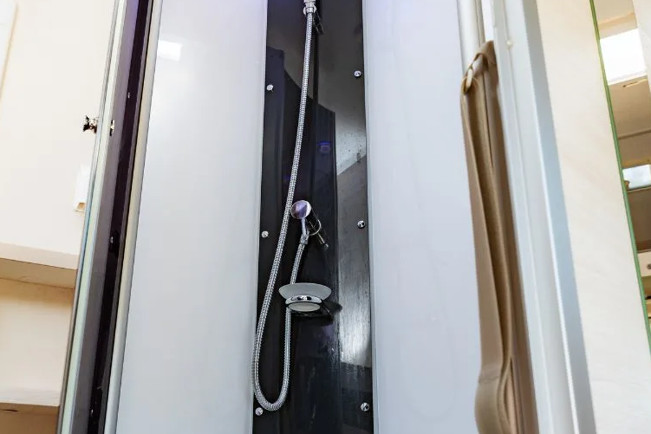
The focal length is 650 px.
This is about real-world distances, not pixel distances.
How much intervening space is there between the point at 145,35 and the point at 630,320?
97 cm

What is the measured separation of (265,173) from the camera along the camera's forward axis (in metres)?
1.58

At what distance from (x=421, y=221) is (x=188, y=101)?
0.64 meters

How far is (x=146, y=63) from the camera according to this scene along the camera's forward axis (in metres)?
1.22

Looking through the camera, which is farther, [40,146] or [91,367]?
[40,146]

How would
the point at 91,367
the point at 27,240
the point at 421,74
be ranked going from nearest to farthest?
the point at 91,367, the point at 421,74, the point at 27,240

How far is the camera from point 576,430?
590 millimetres

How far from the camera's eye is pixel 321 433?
1311 millimetres

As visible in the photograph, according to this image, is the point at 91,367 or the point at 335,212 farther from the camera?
the point at 335,212

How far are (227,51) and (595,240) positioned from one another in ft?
3.95

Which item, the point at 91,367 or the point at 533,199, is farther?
the point at 91,367

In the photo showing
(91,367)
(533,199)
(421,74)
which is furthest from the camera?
(421,74)

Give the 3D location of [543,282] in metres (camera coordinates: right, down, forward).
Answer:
(0.21, 0.06, 0.65)

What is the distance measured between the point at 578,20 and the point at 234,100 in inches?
39.3

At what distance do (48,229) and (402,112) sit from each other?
3.27 feet

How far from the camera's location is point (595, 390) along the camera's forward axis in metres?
0.61

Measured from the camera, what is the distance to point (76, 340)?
99 cm

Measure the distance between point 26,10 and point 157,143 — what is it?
787 mm

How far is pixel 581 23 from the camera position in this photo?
0.78m

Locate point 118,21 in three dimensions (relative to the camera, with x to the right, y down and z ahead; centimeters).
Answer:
(-38, -36, 118)

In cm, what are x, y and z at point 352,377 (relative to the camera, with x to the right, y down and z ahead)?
(5, 33, 134)

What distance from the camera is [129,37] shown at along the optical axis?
1182mm

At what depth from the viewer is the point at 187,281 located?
1423 millimetres
